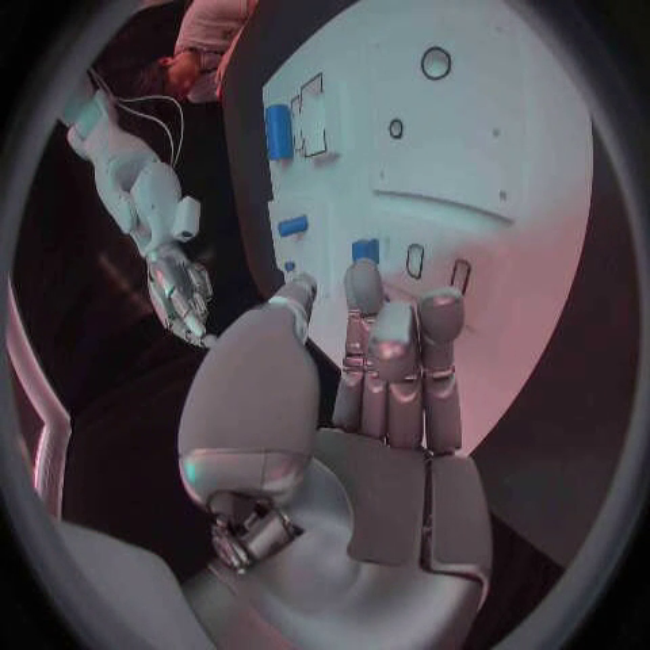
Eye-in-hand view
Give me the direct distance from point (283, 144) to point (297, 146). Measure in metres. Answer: 0.023 metres
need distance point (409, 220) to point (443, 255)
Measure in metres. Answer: 0.034 metres
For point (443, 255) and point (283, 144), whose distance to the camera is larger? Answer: Point (283, 144)
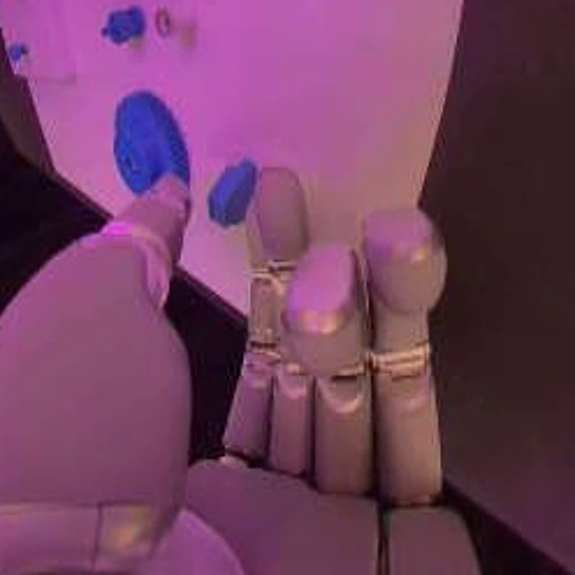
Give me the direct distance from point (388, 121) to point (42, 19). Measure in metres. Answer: 0.257 metres
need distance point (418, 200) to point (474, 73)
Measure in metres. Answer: 0.045 metres
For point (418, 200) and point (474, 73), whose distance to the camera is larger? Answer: Point (418, 200)
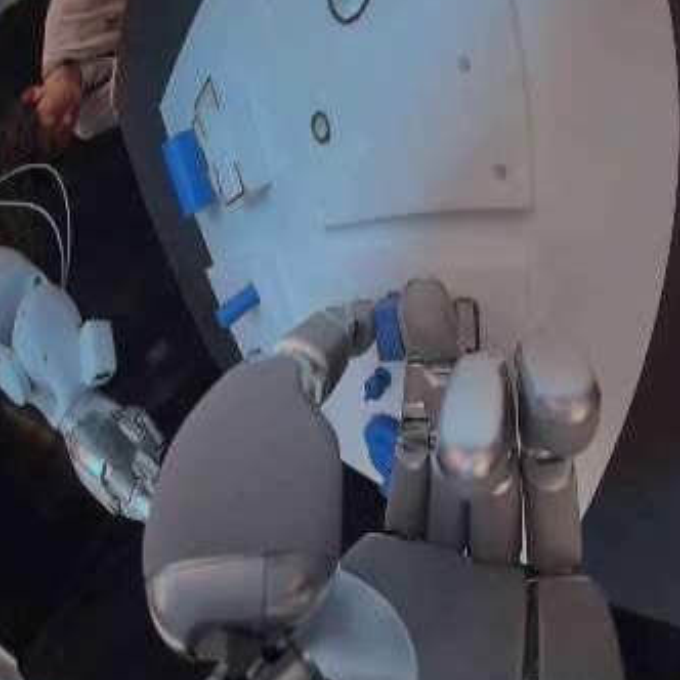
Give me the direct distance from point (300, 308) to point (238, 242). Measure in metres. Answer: 0.083 metres
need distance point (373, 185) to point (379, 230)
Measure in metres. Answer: 0.018 metres
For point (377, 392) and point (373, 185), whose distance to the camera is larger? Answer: Point (377, 392)
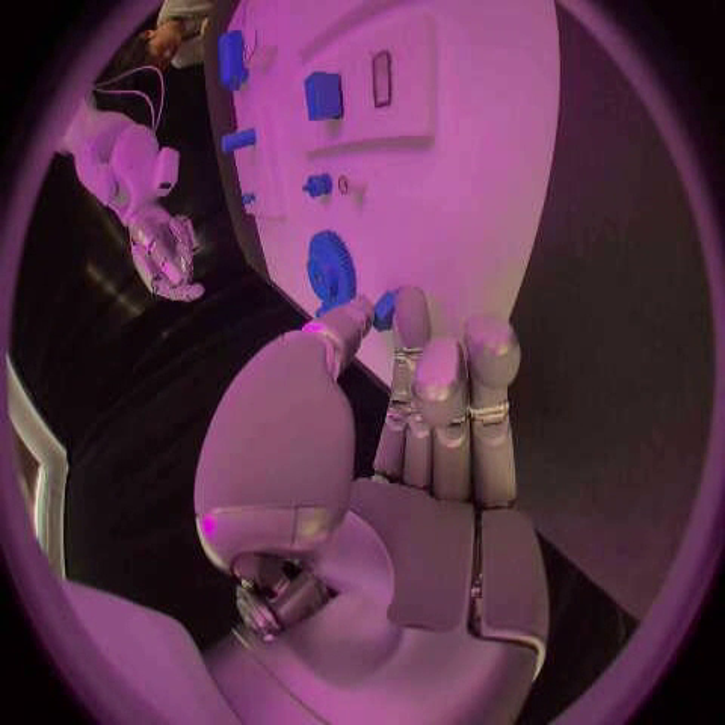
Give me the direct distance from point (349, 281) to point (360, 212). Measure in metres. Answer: 0.051 metres
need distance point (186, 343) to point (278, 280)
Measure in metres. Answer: 0.830 metres
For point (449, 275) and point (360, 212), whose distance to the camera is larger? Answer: Point (360, 212)
